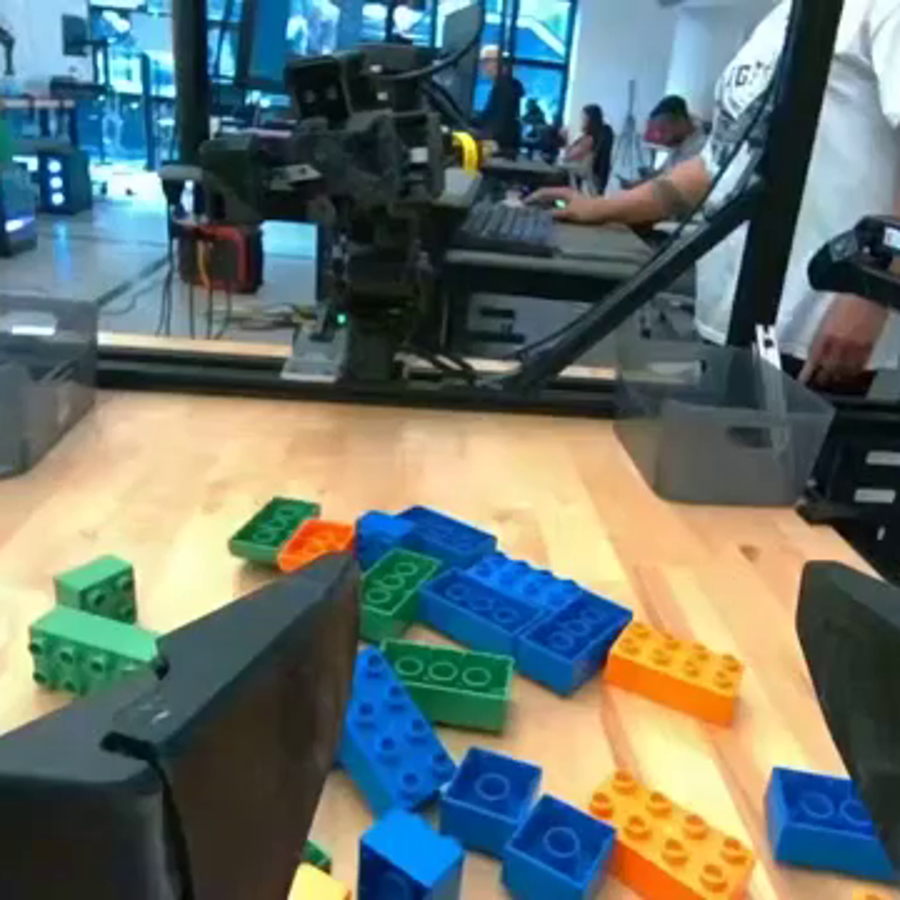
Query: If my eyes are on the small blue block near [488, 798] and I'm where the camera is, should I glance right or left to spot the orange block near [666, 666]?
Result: right
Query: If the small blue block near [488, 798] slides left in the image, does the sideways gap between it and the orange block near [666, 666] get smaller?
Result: no
